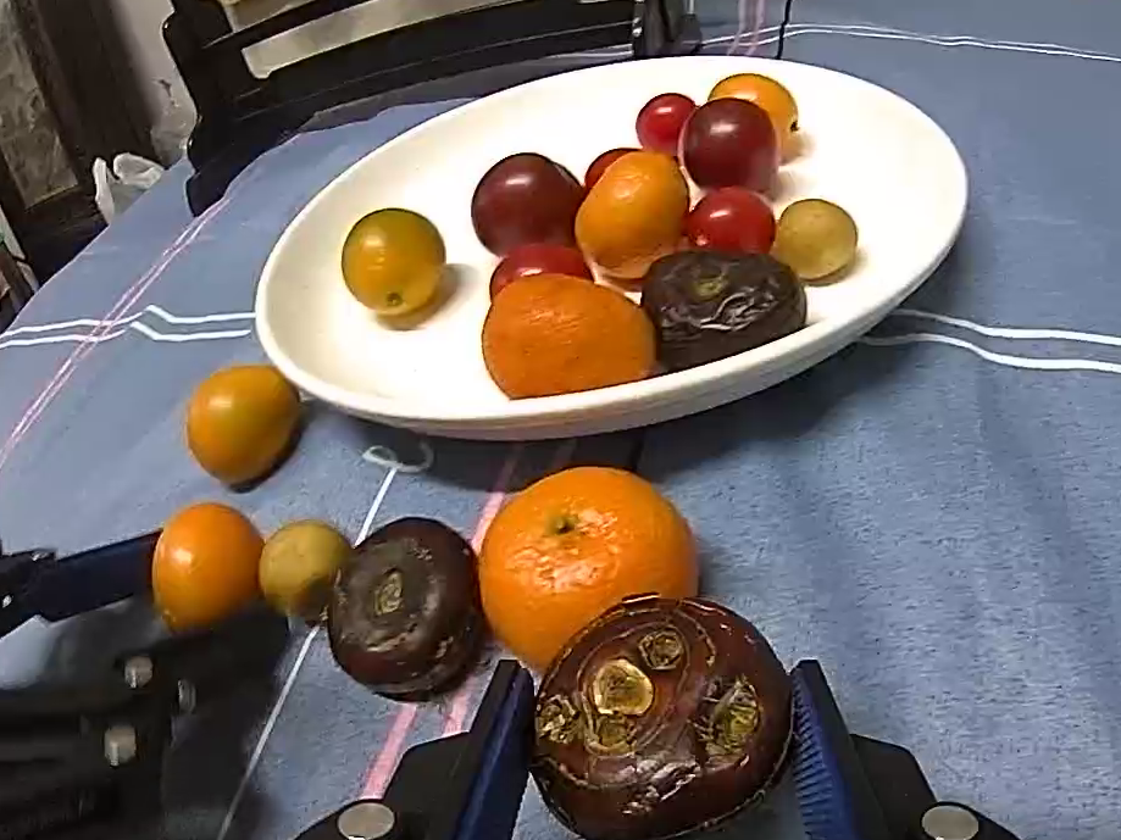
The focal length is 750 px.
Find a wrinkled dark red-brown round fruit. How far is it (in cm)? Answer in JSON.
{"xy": [656, 746], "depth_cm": 10.1}
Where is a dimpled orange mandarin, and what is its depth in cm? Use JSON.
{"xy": [583, 556], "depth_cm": 13.8}
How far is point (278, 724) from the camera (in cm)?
16.4
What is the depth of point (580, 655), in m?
0.11
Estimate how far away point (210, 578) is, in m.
0.17
